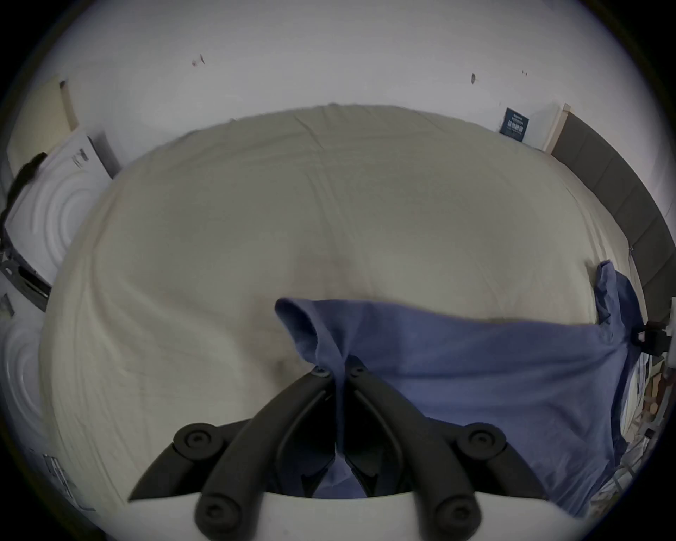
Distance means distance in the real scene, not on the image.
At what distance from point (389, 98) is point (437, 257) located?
27.51 inches

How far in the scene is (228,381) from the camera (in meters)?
0.139

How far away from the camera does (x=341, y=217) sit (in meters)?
0.237

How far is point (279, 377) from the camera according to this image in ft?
0.473

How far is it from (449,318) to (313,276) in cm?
13.8

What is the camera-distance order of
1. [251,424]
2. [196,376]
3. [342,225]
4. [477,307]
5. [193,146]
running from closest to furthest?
[251,424] → [196,376] → [477,307] → [342,225] → [193,146]

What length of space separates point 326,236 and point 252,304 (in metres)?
0.107

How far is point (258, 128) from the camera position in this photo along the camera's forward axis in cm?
45.0

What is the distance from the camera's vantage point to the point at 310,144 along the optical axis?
0.359m

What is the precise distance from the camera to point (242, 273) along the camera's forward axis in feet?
0.634

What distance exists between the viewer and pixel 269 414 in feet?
0.186

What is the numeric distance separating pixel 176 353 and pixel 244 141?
481 millimetres

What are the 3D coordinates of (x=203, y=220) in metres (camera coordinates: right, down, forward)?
(-0.190, -0.072, 0.236)

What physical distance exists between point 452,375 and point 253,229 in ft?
0.862

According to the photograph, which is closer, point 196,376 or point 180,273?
point 196,376

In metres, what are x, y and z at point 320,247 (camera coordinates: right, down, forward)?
(-0.019, -0.026, 0.213)

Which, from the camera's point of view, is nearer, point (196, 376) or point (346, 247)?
point (196, 376)

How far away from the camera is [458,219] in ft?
0.808

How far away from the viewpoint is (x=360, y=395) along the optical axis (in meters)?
0.074

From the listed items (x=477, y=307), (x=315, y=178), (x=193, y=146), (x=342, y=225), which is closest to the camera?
(x=477, y=307)

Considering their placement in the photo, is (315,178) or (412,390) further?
(315,178)

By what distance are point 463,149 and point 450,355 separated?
1.773 feet

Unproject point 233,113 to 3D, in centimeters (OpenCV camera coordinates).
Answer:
(-39.9, -60.1, 53.6)
